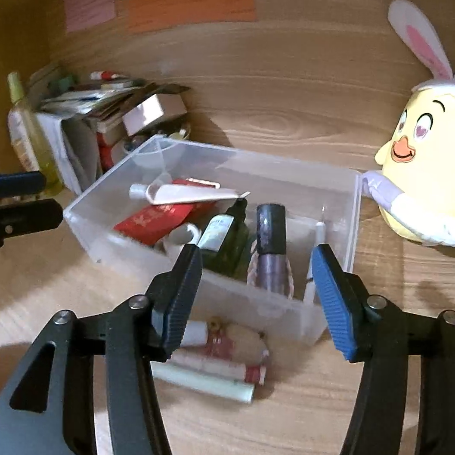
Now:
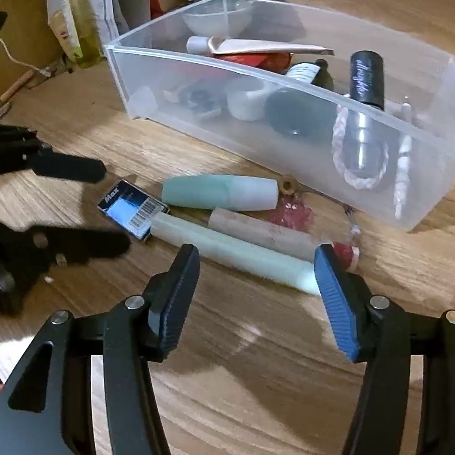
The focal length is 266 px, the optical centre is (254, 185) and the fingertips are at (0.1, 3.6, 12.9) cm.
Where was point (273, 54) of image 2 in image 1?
[199, 203]
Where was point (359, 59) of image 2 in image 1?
[261, 213]
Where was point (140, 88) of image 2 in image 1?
[97, 238]
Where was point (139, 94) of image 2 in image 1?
[97, 243]
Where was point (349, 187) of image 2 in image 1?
[261, 318]
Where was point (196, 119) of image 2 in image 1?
[144, 264]
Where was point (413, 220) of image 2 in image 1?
[315, 335]
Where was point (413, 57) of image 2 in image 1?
[323, 178]
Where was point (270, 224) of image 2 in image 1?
[202, 355]
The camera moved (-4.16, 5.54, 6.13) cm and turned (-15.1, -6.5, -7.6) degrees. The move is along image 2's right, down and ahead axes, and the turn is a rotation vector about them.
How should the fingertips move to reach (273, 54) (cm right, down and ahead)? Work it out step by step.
Same point in image 1: (199, 203)
Lens distortion: too large to triangulate
Depth ~ 22.4 cm
Right of the camera ~ 1.8 cm
Down from the camera ~ -12.1 cm
From the fingertips = (right, down, depth) - fingertips = (1.8, -12.1, 22.4) - (0.1, 3.6, 12.9) = (1.7, -15.7, 9.5) cm
Between the fingers? no
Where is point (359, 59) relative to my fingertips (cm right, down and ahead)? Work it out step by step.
Same point in image 1: (261, 213)
Lens distortion: too large to triangulate
Depth ~ 16.5 cm
Right of the camera ~ 7.5 cm
Down from the camera ~ -9.0 cm
From the fingertips = (right, down, depth) - fingertips = (7.5, -9.0, 16.5) - (0.1, 3.6, 12.9) = (7.4, -12.6, 3.6) cm
Between the fingers? no
